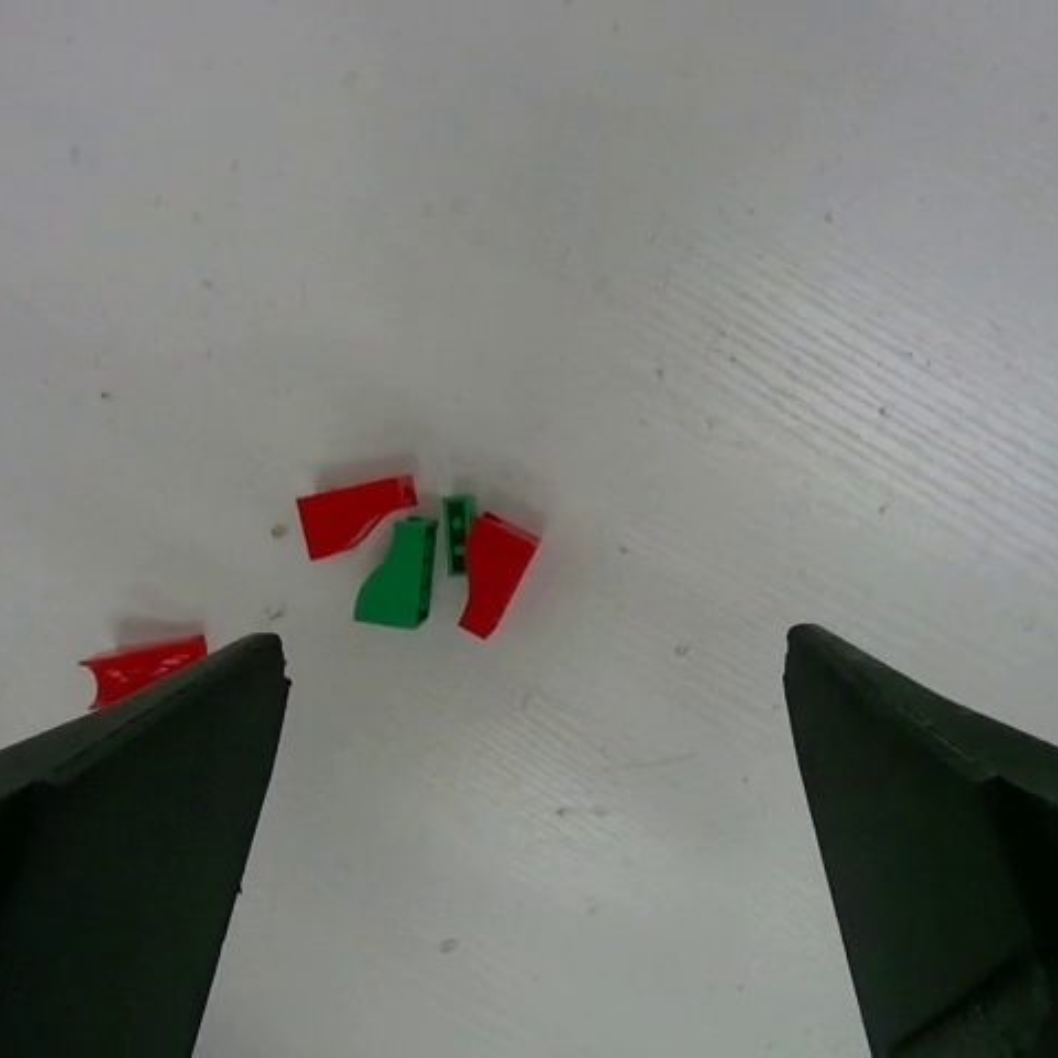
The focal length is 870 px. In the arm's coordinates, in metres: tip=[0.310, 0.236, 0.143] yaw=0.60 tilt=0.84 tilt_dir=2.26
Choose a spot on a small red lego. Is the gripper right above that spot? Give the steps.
Small red lego: at (126, 671)
Spot straight below the gripper: (587, 586)
Offset right in the image: about -0.145 m
Offset up in the image: about -0.027 m
Image right, in the arm's axes = (cos(yaw), sin(yaw)) = (cos(0.60), sin(0.60)) = (0.825, 0.565)
Image up, in the arm's axes = (-sin(yaw), cos(yaw)) = (-0.565, 0.825)
Move = offset right * image right + offset up * image up = -0.145 * (0.825, 0.565) + (-0.027) * (-0.565, 0.825) = (-0.104, -0.104) m
Goal = tip + move = (0.310, 0.236) + (-0.104, -0.104) = (0.206, 0.132) m
Distance to move = sqrt((-0.104)^2 + (-0.104)^2) = 0.147 m
Lined up (within 0.02 m)? 0.147 >= 0.02, so no
